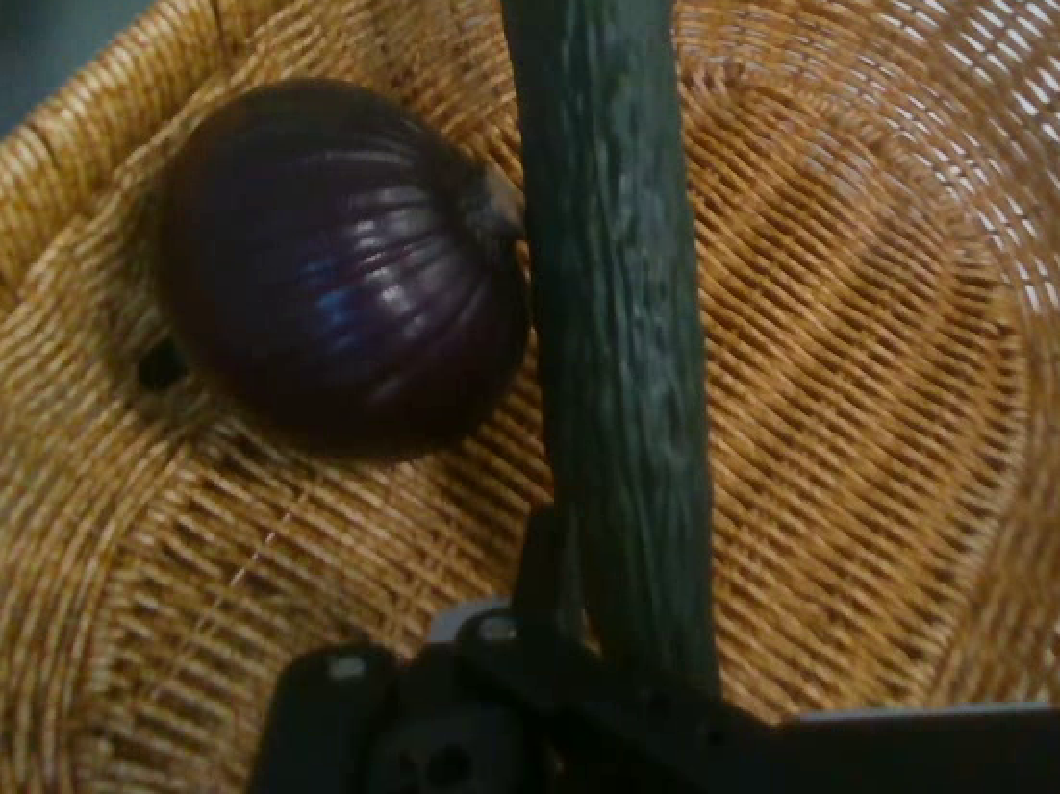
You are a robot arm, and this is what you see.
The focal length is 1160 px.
To fit around the red onion, the fingers should spread 8.0 centimeters.
Seen from the camera, the red onion lies at a depth of 21.9 centimeters.
